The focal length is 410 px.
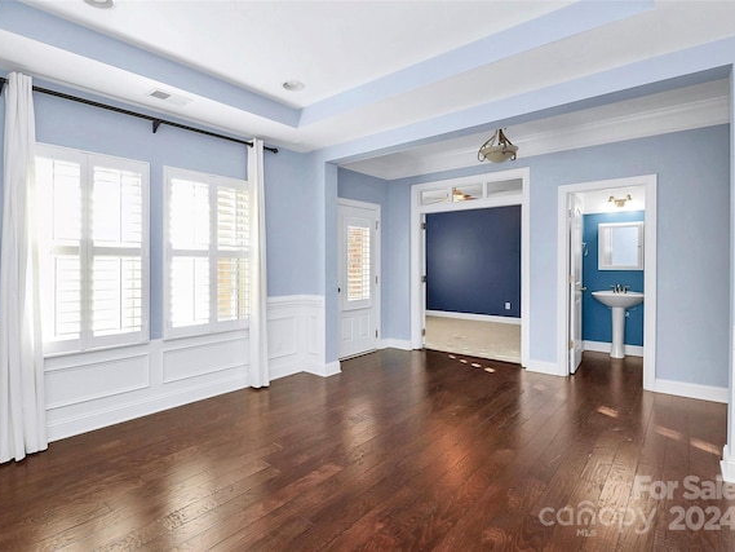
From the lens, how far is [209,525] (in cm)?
202

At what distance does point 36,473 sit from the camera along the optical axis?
250cm

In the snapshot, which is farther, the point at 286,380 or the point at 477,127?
the point at 286,380

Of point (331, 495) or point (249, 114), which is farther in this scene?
point (249, 114)

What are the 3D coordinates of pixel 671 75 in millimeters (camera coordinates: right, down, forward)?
(1955, -1293, 2692)

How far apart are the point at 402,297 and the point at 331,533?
4.48 meters

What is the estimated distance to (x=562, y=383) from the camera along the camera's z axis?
14.8ft

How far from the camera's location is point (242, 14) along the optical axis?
2480 mm

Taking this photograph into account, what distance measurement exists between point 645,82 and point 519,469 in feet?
8.80

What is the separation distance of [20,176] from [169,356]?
181 cm

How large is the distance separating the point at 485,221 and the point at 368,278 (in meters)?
4.35

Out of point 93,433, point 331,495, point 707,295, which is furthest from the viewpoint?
point 707,295

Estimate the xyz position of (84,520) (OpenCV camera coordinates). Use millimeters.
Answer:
(-1457, 1255, 2041)

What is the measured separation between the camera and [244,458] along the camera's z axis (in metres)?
2.75

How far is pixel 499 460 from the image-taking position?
2735mm

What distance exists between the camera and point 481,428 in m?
3.27

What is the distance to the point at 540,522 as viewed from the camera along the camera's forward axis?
2085 mm

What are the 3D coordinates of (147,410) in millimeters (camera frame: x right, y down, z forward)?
(-1937, 1182, 3511)

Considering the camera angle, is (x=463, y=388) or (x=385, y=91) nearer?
(x=385, y=91)

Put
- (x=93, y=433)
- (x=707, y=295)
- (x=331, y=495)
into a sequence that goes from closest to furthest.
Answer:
(x=331, y=495) < (x=93, y=433) < (x=707, y=295)

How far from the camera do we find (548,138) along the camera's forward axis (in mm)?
4766

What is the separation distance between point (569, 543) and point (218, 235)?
357cm

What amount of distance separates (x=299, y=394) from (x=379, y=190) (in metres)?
3.43
